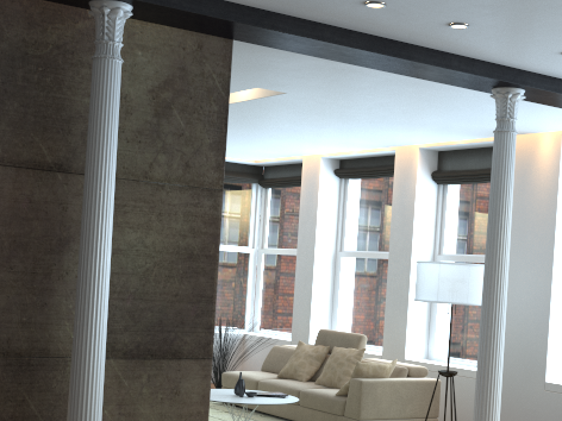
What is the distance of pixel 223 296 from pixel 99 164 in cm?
905

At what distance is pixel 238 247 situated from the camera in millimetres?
14627

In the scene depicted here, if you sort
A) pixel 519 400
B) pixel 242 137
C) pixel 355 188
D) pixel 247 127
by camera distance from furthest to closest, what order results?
pixel 355 188, pixel 242 137, pixel 247 127, pixel 519 400

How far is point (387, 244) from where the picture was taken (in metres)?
12.5

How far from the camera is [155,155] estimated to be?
239 inches

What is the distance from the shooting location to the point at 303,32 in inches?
241

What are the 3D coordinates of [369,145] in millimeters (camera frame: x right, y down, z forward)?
(978, -709, 11672)

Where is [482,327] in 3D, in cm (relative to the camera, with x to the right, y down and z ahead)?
(138, 80, 716)

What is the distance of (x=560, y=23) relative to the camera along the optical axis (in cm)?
580

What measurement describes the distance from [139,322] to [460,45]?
8.41 feet

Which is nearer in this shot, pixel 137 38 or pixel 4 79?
pixel 4 79

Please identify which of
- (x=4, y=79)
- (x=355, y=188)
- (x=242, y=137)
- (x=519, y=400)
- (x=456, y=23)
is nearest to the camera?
(x=4, y=79)

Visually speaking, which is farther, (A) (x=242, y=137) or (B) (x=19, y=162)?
(A) (x=242, y=137)

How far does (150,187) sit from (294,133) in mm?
5188

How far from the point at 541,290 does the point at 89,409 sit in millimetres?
5627

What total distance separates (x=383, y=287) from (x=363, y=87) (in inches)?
184

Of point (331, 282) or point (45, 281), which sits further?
point (331, 282)

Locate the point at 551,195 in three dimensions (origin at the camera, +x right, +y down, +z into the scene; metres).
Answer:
(2.55, -0.14, 9.92)

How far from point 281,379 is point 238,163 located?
13.8 feet

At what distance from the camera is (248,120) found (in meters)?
10.4

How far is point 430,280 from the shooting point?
9.39 meters

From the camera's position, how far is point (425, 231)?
11.6m

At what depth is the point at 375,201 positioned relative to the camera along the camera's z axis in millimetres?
12745
